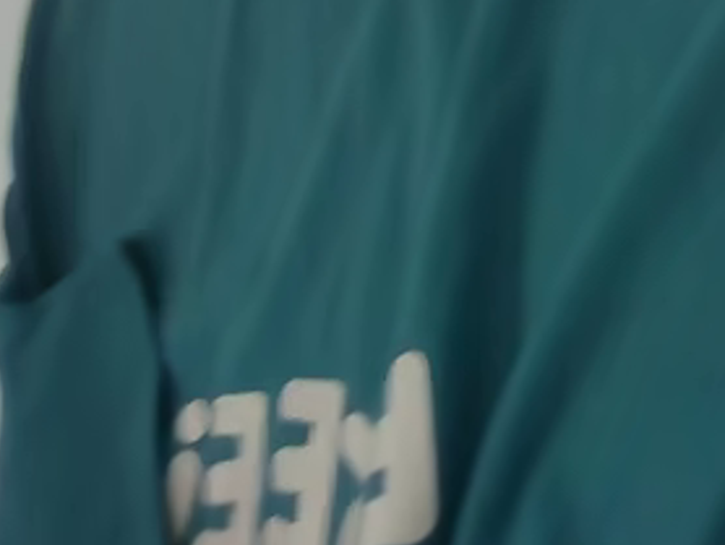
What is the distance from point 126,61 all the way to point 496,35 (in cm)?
25.6

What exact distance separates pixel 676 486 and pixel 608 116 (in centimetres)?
9.3

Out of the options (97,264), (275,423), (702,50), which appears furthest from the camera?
(97,264)

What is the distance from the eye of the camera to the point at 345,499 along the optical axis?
0.441 m

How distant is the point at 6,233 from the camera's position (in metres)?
0.647

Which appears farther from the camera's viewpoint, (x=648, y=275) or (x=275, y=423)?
(x=275, y=423)

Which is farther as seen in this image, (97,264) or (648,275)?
(97,264)

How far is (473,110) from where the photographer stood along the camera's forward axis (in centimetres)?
40.2

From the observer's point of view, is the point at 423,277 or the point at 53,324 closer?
the point at 423,277

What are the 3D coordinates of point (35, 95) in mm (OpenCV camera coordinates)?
(-134, -74, 676)

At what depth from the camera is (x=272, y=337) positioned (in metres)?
0.490

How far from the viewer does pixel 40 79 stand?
2.226ft

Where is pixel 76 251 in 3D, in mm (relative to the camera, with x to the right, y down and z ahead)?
(-109, -8, 628)

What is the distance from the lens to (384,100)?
0.460m

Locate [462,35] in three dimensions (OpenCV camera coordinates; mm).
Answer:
(27, -65, 430)

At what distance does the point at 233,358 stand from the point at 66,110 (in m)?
0.196

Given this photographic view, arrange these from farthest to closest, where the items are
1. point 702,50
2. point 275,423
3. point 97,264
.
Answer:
point 97,264, point 275,423, point 702,50

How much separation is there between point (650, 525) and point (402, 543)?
7.4cm

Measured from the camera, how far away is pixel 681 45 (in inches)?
13.79

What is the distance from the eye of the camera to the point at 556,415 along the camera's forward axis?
35.8cm

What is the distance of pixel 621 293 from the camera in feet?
1.138

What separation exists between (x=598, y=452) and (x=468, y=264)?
0.216 feet

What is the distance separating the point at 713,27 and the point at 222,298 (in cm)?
22.8
